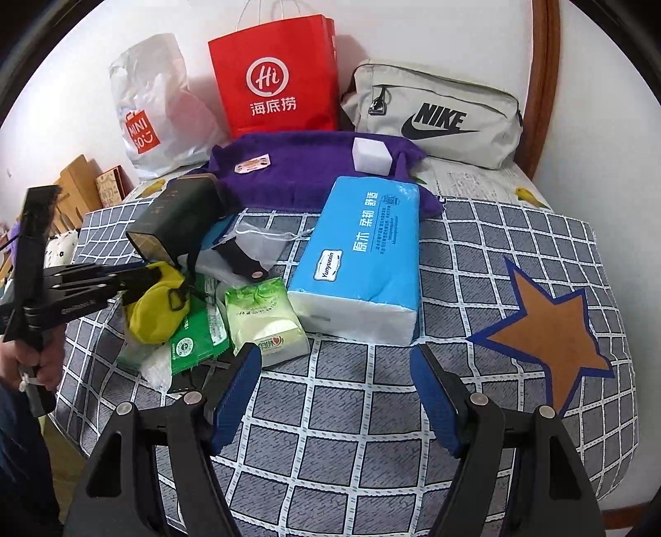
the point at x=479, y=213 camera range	11.0 inches
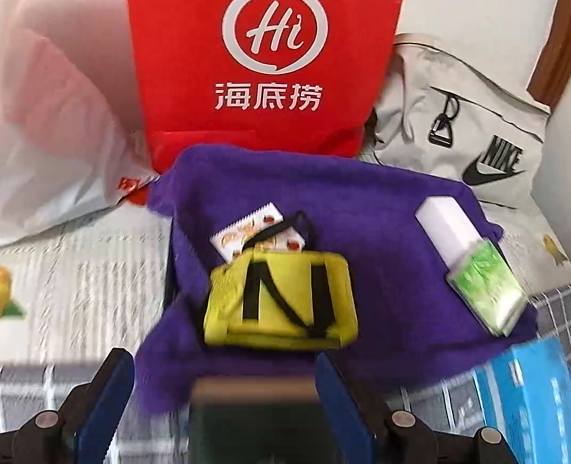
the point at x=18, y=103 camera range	5.4 inches
